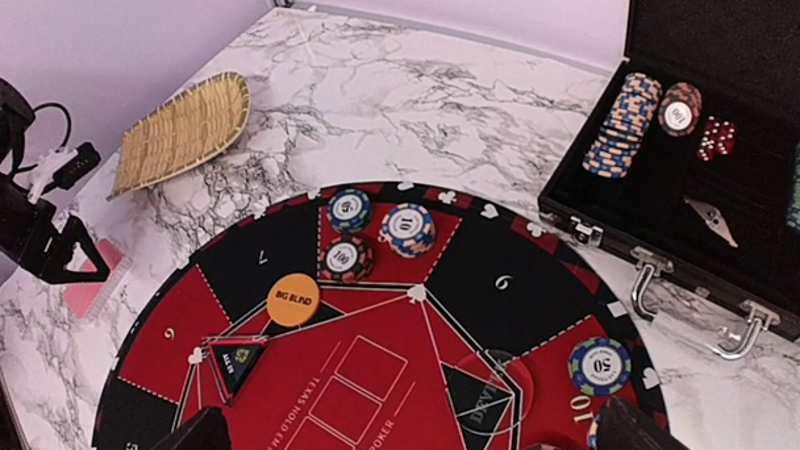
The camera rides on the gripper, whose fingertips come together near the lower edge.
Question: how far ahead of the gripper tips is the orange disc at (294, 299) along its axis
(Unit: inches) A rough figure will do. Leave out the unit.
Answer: 9

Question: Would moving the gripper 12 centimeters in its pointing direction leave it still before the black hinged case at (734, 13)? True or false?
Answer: true

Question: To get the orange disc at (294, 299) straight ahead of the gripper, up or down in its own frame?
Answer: down

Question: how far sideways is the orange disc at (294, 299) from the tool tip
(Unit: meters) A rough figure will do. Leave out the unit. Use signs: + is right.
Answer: -0.10

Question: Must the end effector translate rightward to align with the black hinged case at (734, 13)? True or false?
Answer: true

